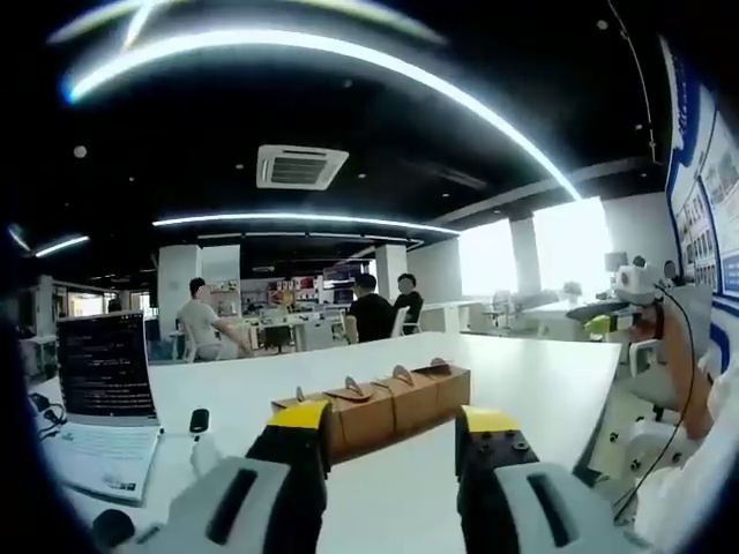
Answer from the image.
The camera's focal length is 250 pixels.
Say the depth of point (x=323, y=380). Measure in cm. Roughly 72.2 cm from the viewpoint.
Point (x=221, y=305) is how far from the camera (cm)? Around 316.1 cm.
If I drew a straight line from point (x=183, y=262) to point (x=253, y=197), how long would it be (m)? 2.327 m
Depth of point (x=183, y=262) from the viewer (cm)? The camera is 356.0 cm from point (x=183, y=262).
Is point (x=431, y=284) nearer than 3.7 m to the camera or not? nope
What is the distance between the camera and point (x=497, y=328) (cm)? 441.2 cm, roughly.
